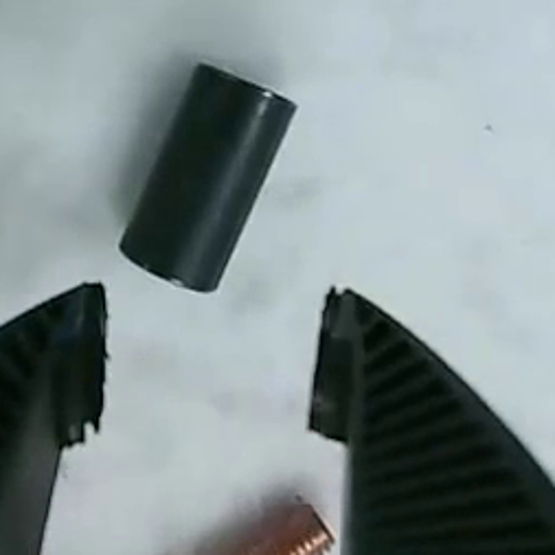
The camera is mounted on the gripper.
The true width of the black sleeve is 1.7 centimetres.
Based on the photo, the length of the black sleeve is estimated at 3.3 centimetres.
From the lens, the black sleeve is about 14.9 centimetres away.
